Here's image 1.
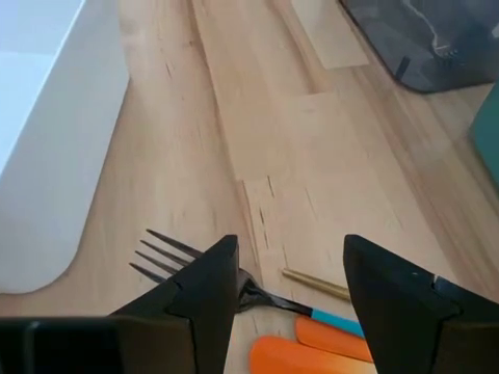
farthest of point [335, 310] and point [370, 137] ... Point [370, 137].
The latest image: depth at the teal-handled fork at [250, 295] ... 18 centimeters.
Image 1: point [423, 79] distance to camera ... 27 centimeters.
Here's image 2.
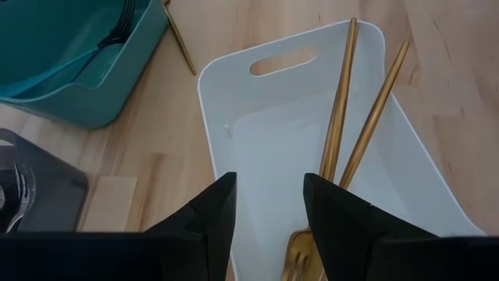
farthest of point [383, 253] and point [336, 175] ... Point [336, 175].
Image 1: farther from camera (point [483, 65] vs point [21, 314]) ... Point [483, 65].
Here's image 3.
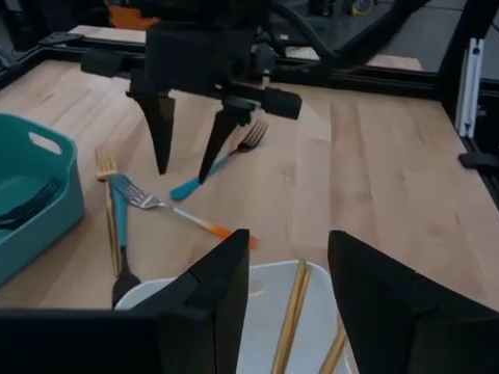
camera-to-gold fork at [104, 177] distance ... 40 centimeters.
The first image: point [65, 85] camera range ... 16 centimeters.
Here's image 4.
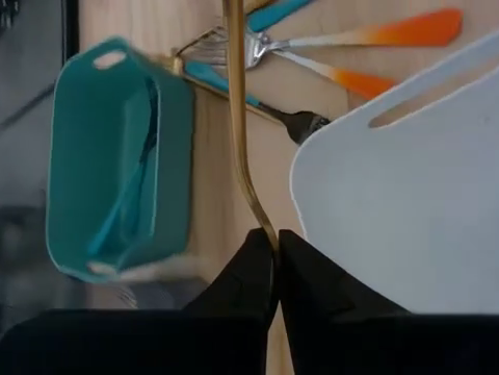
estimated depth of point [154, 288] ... 35 centimeters.
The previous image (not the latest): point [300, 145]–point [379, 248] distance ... 19 centimeters.
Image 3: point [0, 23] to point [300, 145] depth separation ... 266 centimeters.
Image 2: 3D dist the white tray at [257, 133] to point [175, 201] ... 10 centimeters.
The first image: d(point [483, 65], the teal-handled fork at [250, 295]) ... 28 centimeters.
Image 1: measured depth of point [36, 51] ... 26 centimeters.
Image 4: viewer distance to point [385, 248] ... 21 centimeters.
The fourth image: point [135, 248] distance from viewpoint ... 26 centimeters.
